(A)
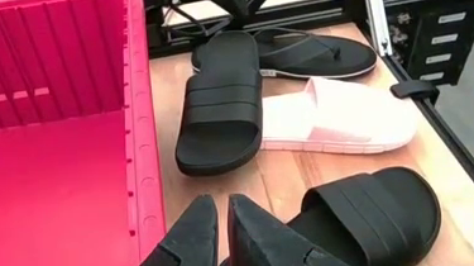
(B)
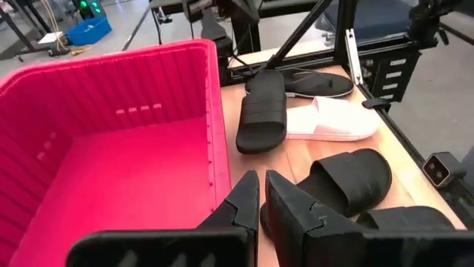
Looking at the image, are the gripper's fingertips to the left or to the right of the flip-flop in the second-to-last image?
left
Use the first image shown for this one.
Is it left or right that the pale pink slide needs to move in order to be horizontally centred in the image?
left
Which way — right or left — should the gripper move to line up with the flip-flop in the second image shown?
right
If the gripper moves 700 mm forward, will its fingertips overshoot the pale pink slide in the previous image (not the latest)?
Yes.
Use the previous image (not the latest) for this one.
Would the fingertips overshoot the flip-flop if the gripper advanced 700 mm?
Yes.
